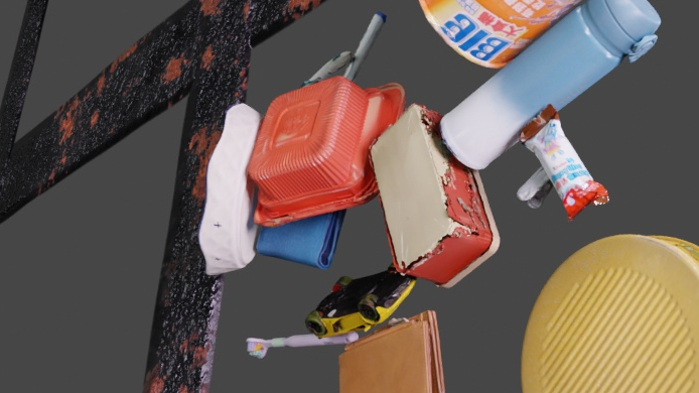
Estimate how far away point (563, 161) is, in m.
0.786
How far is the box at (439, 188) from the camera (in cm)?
89.7
